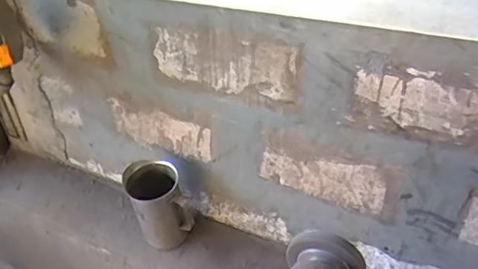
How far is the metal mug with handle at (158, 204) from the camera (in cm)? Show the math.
Endpoints: (142, 160), (176, 247)
Actual span ≈ 22.9 cm
Span in pixels = √((176 − 142)² + (247 − 160)²) = 93 px
Focal length ≈ 480 px
Distance = focal length × actual span / span in pixels = 480 × 22.9 / 93 = 118.2 cm
